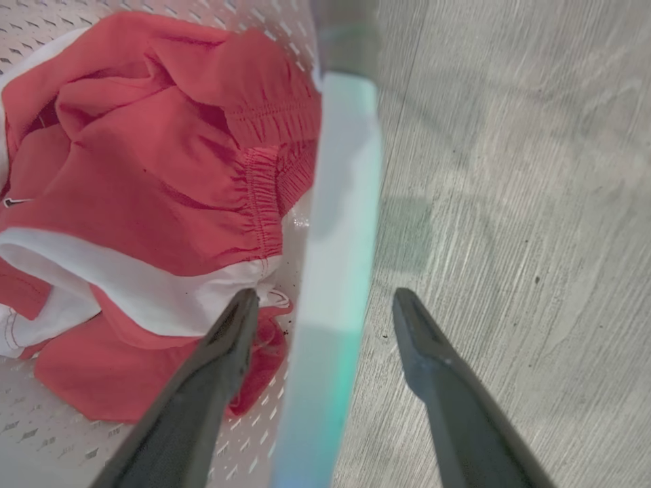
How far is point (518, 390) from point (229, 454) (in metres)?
0.18

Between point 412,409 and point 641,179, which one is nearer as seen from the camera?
point 641,179

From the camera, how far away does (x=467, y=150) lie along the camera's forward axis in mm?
198

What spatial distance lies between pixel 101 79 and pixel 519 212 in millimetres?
234

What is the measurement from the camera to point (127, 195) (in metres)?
0.15

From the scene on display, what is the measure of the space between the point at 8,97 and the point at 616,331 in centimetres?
37.3

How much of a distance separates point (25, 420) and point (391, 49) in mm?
303

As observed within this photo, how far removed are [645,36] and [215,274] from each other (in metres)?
0.26

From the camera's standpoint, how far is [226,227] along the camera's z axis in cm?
16.4

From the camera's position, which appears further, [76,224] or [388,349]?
[388,349]

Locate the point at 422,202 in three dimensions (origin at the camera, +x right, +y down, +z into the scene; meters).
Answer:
(0.060, -0.026, 0.209)

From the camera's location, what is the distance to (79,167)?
0.15 m

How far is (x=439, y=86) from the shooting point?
194 millimetres

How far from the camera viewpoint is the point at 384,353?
0.763 ft

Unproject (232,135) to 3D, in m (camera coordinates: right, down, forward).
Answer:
(-0.043, -0.050, 0.154)

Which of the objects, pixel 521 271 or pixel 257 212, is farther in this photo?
pixel 521 271

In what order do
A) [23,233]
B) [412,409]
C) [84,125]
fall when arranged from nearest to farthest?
[23,233]
[84,125]
[412,409]

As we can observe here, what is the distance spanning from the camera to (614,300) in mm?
198

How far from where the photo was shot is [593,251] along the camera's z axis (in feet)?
0.64

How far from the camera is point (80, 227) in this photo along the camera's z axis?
0.14 meters

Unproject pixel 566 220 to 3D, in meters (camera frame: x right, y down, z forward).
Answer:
(0.140, -0.014, 0.195)

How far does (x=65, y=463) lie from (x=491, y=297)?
259 millimetres

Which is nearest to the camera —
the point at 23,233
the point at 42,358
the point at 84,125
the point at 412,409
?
the point at 23,233
